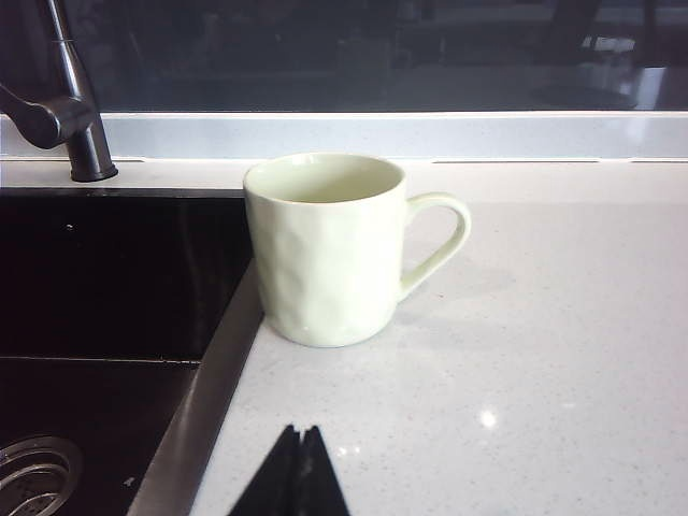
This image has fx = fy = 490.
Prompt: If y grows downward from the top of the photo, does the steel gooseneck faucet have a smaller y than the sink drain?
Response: yes

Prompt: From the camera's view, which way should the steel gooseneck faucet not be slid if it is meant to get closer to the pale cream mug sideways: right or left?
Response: left

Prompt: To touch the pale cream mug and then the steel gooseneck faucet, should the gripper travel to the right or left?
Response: left

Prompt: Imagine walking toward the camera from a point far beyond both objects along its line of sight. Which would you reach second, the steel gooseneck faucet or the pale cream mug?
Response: the pale cream mug

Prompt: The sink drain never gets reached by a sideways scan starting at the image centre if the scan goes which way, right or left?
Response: right

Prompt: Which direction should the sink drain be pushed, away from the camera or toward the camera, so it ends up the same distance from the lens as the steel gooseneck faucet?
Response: away from the camera

